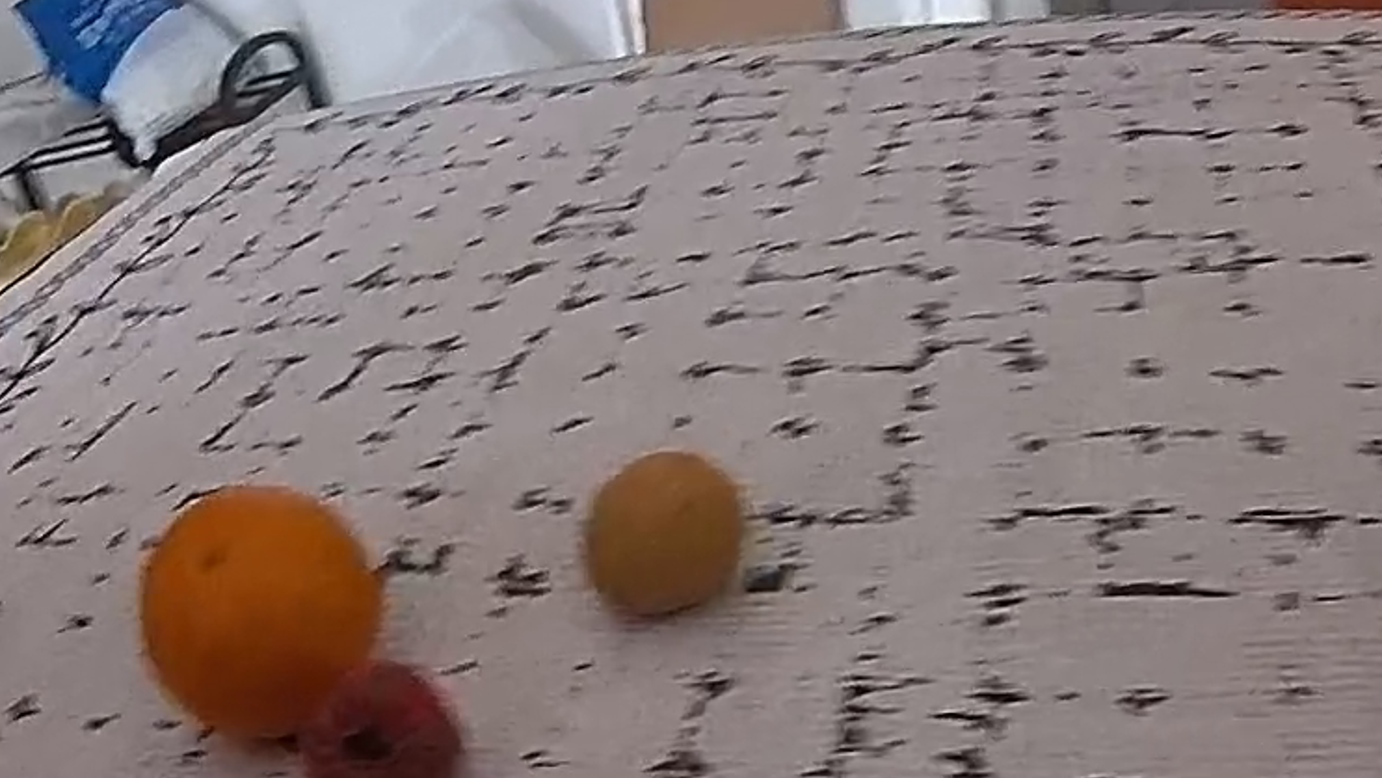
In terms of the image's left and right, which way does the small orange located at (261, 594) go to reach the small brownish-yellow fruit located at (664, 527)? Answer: Right.
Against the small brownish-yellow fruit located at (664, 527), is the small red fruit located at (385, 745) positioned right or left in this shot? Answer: Left.
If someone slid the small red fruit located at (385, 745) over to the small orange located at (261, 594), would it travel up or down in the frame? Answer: Up.
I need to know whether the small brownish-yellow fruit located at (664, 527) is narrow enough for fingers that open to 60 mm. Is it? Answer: Yes.
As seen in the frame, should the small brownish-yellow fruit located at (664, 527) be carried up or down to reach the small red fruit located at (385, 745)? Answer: Down.
